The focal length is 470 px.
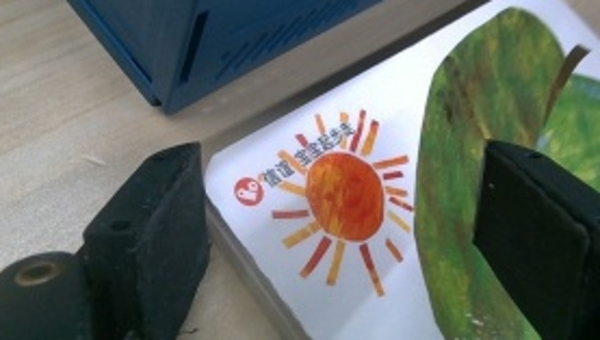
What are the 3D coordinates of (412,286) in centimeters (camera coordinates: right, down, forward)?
(2.4, 2.5, 10.2)

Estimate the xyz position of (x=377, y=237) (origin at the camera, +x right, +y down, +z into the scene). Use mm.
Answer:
(17, 15, 104)

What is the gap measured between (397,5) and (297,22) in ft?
0.21

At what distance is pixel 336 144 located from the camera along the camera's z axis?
11.2 cm

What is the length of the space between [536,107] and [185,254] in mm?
134

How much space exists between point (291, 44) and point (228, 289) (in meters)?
0.08

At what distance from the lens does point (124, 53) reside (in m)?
0.12

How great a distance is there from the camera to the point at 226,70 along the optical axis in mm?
124

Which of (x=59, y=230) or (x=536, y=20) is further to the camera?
(x=536, y=20)

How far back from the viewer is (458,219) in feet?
0.39

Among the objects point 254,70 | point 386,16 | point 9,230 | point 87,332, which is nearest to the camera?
point 87,332

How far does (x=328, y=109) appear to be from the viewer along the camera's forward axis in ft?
0.38

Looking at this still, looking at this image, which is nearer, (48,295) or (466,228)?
(48,295)

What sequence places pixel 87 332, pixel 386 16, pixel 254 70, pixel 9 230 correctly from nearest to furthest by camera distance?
1. pixel 87 332
2. pixel 9 230
3. pixel 254 70
4. pixel 386 16

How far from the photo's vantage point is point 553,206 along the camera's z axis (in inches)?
2.91

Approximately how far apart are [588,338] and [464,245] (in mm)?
45

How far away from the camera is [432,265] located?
10.7 cm

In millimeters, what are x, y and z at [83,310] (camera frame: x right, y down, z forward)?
(-26, 17, 57)

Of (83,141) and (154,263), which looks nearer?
(154,263)

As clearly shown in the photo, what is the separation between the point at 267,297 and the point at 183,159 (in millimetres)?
35

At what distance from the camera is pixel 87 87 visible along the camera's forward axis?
12.0 centimetres

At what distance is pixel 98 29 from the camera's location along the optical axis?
0.12 metres

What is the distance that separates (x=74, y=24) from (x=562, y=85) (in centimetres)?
16.4
